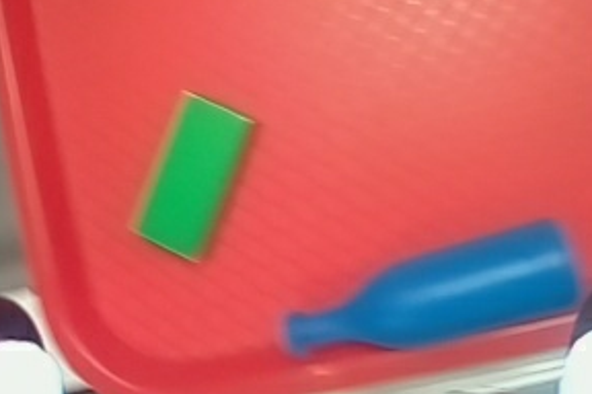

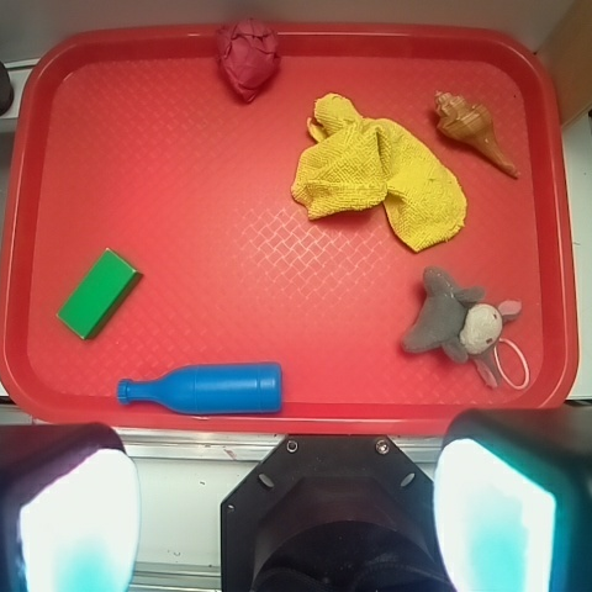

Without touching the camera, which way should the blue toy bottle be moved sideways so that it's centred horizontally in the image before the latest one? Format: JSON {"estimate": "left"}
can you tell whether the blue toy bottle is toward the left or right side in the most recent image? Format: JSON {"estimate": "left"}
